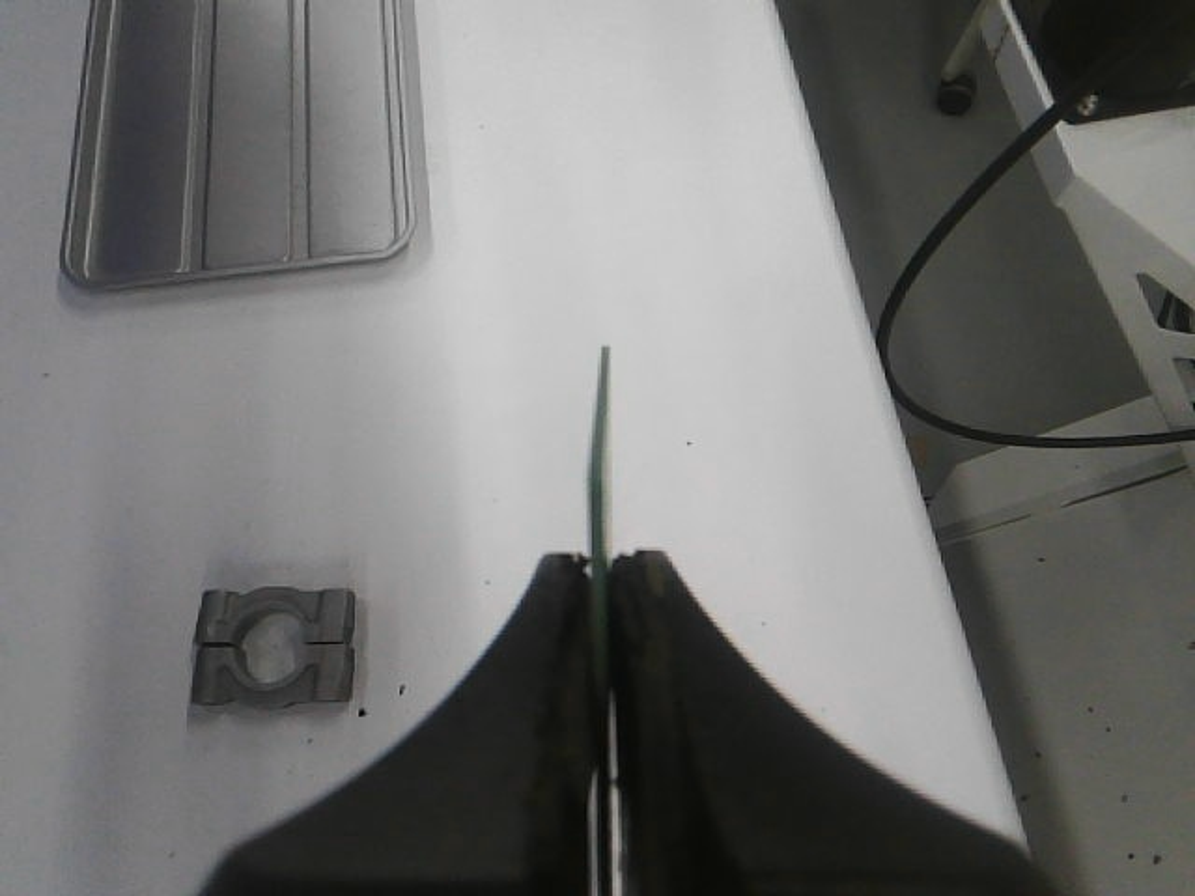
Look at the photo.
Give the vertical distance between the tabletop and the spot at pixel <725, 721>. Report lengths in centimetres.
Its height is 25.0 cm.
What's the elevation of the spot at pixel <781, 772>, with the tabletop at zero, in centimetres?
Its height is 25.7 cm.
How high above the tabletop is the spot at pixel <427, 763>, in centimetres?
It's 25.7 cm up.
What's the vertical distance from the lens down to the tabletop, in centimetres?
The camera is at 32.9 cm.
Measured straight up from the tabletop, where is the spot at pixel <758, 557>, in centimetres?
It's 0.0 cm up.
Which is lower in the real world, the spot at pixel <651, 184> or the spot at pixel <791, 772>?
The spot at pixel <651, 184> is lower.
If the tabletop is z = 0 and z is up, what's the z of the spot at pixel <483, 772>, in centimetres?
It's 25.8 cm up.
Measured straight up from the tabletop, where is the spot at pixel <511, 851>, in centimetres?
Its height is 27.0 cm.
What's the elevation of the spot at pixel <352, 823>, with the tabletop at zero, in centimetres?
Its height is 26.7 cm.
